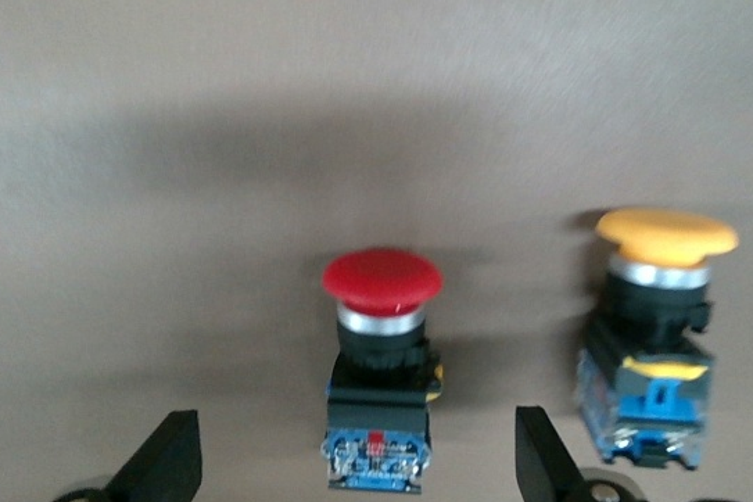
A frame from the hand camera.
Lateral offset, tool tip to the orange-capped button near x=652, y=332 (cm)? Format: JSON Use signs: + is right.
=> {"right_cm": 8.9}
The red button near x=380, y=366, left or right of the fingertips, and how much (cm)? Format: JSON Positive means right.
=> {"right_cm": 0.7}
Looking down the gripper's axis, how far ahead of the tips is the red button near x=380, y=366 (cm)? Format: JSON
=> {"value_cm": 1.0}
